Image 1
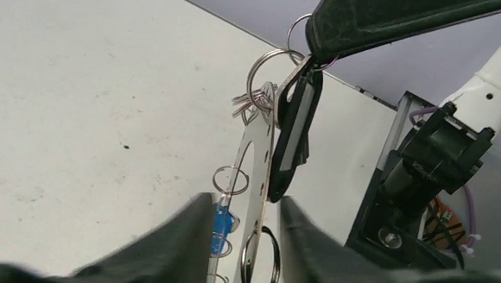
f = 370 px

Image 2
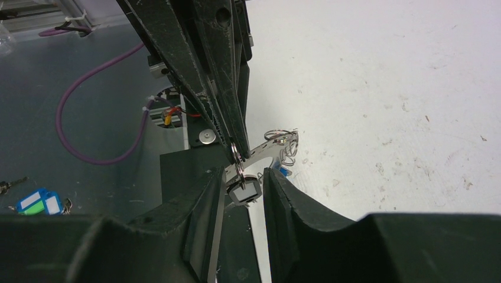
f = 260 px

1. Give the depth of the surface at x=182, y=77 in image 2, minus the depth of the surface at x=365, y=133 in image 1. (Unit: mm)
-474 mm
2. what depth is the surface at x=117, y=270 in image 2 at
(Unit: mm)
About 35 mm
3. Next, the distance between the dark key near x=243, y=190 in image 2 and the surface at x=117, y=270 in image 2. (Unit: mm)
About 131 mm
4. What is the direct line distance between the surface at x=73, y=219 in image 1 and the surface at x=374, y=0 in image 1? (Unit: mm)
About 353 mm
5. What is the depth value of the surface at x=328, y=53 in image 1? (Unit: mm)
About 112 mm
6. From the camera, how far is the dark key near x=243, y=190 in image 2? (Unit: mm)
About 165 mm
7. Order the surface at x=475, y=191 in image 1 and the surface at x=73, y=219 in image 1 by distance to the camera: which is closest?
The surface at x=73, y=219 in image 1
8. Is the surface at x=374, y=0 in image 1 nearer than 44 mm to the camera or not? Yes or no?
No
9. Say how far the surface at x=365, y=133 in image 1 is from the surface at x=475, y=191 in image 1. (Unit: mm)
About 195 mm
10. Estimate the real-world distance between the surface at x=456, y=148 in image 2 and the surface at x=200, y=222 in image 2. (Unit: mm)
About 506 mm
